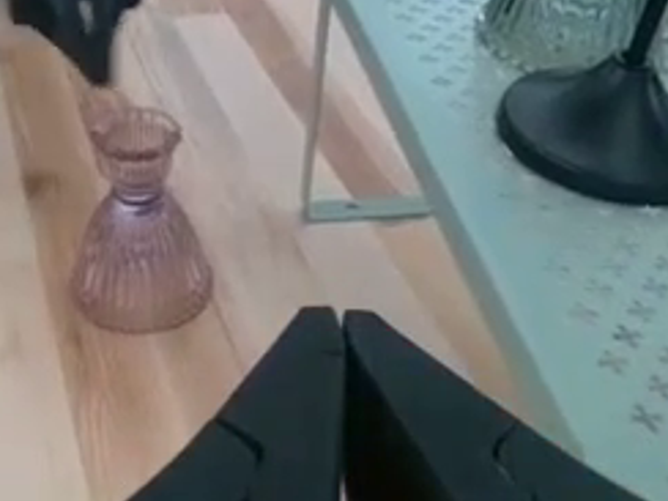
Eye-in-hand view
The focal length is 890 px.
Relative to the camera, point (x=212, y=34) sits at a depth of 64 centimetres.
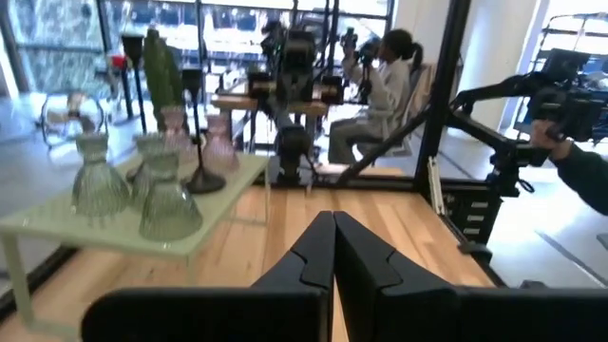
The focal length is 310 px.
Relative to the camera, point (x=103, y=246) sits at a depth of 33 centimetres.
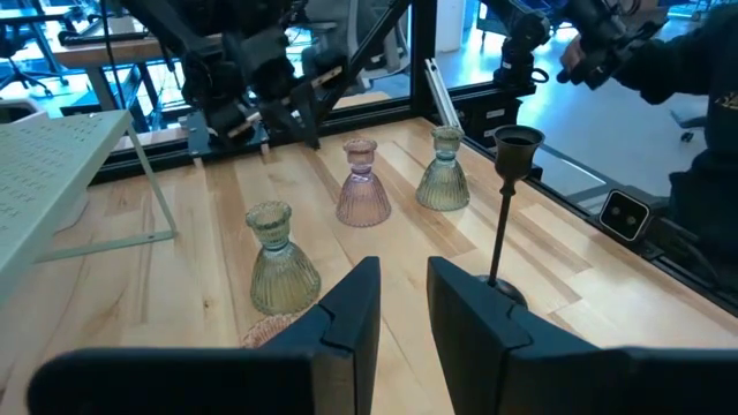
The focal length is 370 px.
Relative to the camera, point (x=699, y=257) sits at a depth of 35 centimetres.
